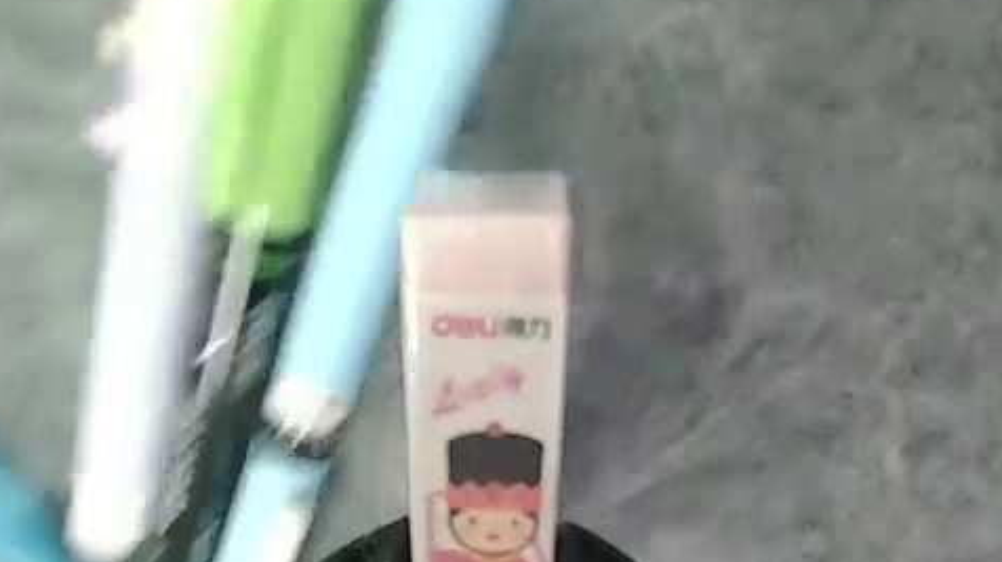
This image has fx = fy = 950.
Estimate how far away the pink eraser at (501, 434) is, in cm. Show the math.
Real size ≈ 1.7 cm
Edges: (407, 434), (560, 434)
Apparent size = 560 - 407 = 153 px
Distance from the camera = focal length * real size / apparent size = 950 * 1.7 / 153 = 10.6 cm
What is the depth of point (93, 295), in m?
0.148
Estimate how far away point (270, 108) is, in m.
0.122
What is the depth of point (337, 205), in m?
0.127
